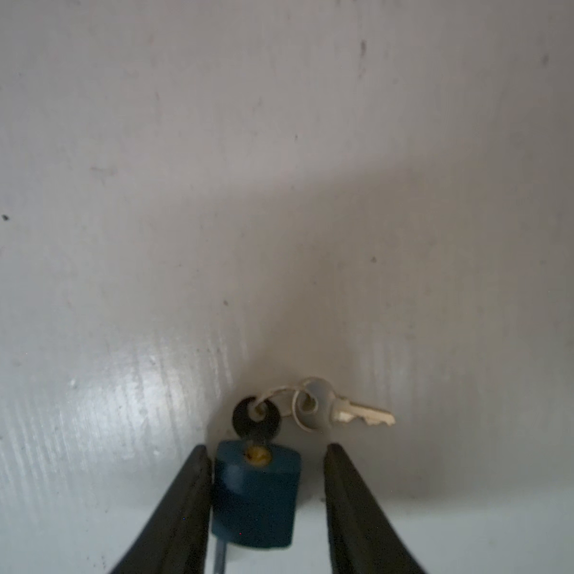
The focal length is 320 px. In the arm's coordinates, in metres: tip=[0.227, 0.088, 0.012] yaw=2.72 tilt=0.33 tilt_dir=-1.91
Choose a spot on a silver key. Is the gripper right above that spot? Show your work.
Silver key: at (349, 412)
Spot straight below the gripper: (265, 462)
Gap right in the image ≈ 0.025 m
Gap up in the image ≈ 0.013 m
Image right, in the arm's axes = (cos(yaw), sin(yaw)) = (cos(2.72), sin(2.72)) = (-0.912, 0.409)
Image up, in the arm's axes = (-sin(yaw), cos(yaw)) = (-0.409, -0.912)
Move = gap right · image right + gap up · image up = 0.025 · (-0.912, 0.409) + 0.013 · (-0.409, -0.912) = (-0.028, -0.002) m
Target = tip + move = (0.227, 0.088) + (-0.028, -0.002) = (0.199, 0.086) m
Length of the move = √((-0.028)² + (-0.002)²) = 0.028 m
Lined up (within 0.02 m)? 0.028 ≥ 0.02, so no
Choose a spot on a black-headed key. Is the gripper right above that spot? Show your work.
Black-headed key: at (256, 420)
Spot straight below the gripper: (265, 462)
Gap right in the image ≈ -0.003 m
Gap up in the image ≈ 0.011 m
Image right, in the arm's axes = (cos(yaw), sin(yaw)) = (cos(2.72), sin(2.72)) = (-0.912, 0.409)
Image up, in the arm's axes = (-sin(yaw), cos(yaw)) = (-0.409, -0.912)
Move = gap right · image right + gap up · image up = -0.003 · (-0.912, 0.409) + 0.011 · (-0.409, -0.912) = (-0.002, -0.011) m
Target = tip + move = (0.227, 0.088) + (-0.002, -0.011) = (0.225, 0.077) m
Length of the move = √((-0.002)² + (-0.011)²) = 0.011 m
Lined up (within 0.02 m)? 0.011 < 0.02, so yes
